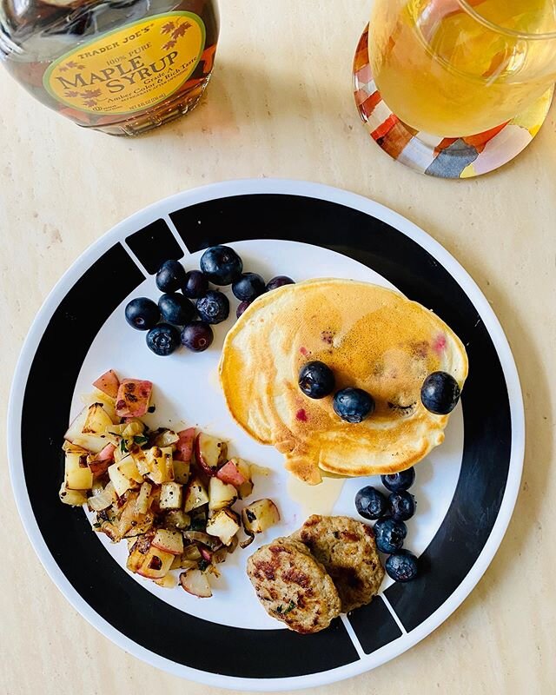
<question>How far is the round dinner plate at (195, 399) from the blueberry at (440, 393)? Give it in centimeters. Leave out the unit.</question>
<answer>13.1</answer>
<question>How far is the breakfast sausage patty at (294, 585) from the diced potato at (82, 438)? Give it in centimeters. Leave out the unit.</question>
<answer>13.2</answer>
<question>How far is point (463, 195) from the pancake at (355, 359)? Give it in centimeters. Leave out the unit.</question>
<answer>11.3</answer>
